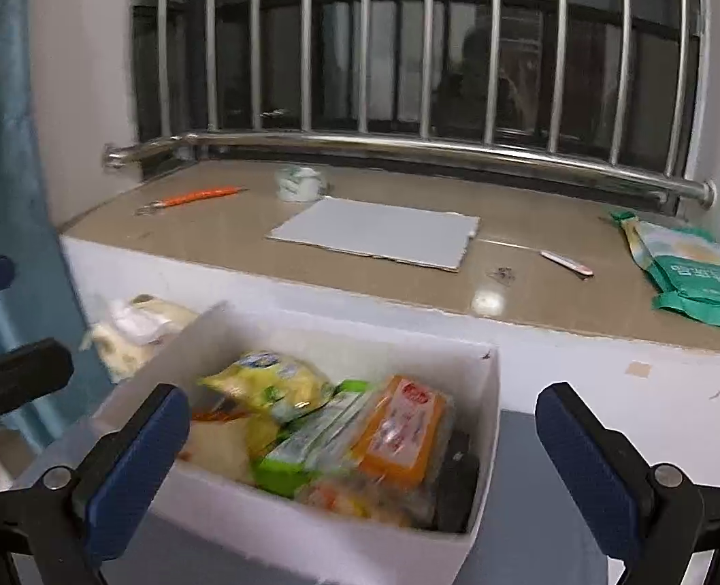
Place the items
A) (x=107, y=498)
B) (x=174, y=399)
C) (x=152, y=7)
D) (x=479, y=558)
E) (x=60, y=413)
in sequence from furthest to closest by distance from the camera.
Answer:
1. (x=152, y=7)
2. (x=60, y=413)
3. (x=479, y=558)
4. (x=174, y=399)
5. (x=107, y=498)

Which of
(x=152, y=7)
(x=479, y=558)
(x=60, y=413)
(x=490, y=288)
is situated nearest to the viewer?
(x=479, y=558)

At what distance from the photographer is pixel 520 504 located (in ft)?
1.122

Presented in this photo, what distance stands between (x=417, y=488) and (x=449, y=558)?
0.069m

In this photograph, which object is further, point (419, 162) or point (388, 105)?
point (419, 162)

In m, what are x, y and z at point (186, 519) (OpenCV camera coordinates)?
(-0.146, 0.194, 0.296)

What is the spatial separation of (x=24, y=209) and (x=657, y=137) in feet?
3.966

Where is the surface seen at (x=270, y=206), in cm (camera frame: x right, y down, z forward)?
(-15.4, -14.6, 69.9)

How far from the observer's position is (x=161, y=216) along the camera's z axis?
668 mm

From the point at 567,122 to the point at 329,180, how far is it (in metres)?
0.506

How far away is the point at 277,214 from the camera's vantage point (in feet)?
2.198

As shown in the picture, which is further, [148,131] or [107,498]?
[148,131]

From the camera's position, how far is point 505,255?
0.548 m

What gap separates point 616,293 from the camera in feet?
1.499

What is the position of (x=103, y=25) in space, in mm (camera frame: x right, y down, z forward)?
(-529, -537, 608)

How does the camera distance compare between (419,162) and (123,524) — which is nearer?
(123,524)

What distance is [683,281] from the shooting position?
41.7cm

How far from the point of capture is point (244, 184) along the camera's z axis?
816 millimetres

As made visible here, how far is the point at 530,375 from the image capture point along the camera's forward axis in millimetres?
430

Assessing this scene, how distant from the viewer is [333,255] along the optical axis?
1.758ft

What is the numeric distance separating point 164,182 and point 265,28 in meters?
0.420

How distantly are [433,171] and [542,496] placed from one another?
2.412 feet

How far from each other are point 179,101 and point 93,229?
46.4cm
